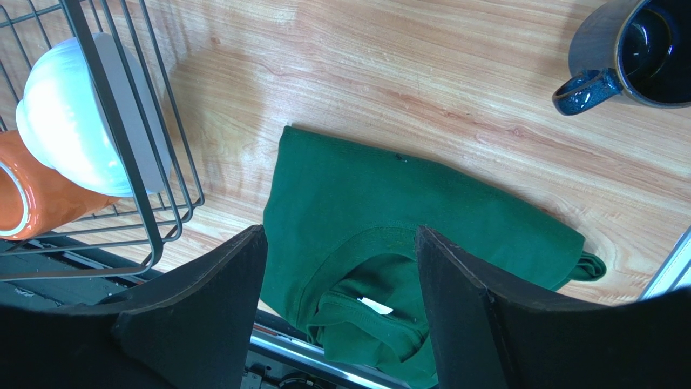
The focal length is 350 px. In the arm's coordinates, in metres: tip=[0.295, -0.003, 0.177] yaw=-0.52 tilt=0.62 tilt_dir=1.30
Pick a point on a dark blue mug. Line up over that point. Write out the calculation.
Dark blue mug: pixel (627, 22)
Spot straight below the gripper: (372, 166)
Gap right in the picture ≈ 0.132 m
Gap up in the picture ≈ 0.090 m
Picture right, in the arm's axes = (cos(yaw), sin(yaw)) = (cos(-0.52), sin(-0.52)) = (0.868, -0.497)
Picture up, in the arm's axes = (-sin(yaw), cos(yaw)) = (0.497, 0.868)
Move = gap right × picture right + gap up × picture up = 0.132 × (0.868, -0.497) + 0.090 × (0.497, 0.868) = (0.159, 0.013) m
Goal = tip + move = (0.295, -0.003) + (0.159, 0.013) = (0.454, 0.010) m
Length of the move = √(0.159² + 0.013²) = 0.160 m
Already lined up (within 0.02 m)? 0.160 ≥ 0.02, so no
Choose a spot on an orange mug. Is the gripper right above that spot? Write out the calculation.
Orange mug: pixel (44, 201)
Spot straight below the gripper: (372, 166)
Gap right in the picture ≈ -0.247 m
Gap up in the picture ≈ -0.021 m
Picture right, in the arm's axes = (cos(yaw), sin(yaw)) = (cos(-0.52), sin(-0.52)) = (0.868, -0.497)
Picture up, in the arm's axes = (-sin(yaw), cos(yaw)) = (0.497, 0.868)
Move = gap right × picture right + gap up × picture up = -0.247 × (0.868, -0.497) + (-0.021) × (0.497, 0.868) = (-0.225, 0.105) m
Goal = tip + move = (0.295, -0.003) + (-0.225, 0.105) = (0.070, 0.102) m
Length of the move = √((-0.225)² + 0.105²) = 0.248 m
Lined up (within 0.02 m)? 0.248 ≥ 0.02, so no
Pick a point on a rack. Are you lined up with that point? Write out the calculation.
Rack: pixel (144, 219)
Spot straight below the gripper: (372, 166)
Gap right in the picture ≈ -0.145 m
Gap up in the picture ≈ -0.023 m
Picture right, in the arm's axes = (cos(yaw), sin(yaw)) = (cos(-0.52), sin(-0.52)) = (0.868, -0.497)
Picture up, in the arm's axes = (-sin(yaw), cos(yaw)) = (0.497, 0.868)
Move = gap right × picture right + gap up × picture up = -0.145 × (0.868, -0.497) + (-0.023) × (0.497, 0.868) = (-0.137, 0.052) m
Goal = tip + move = (0.295, -0.003) + (-0.137, 0.052) = (0.158, 0.049) m
Length of the move = √((-0.137)² + 0.052²) = 0.147 m
Lined up (within 0.02 m)? 0.147 ≥ 0.02, so no
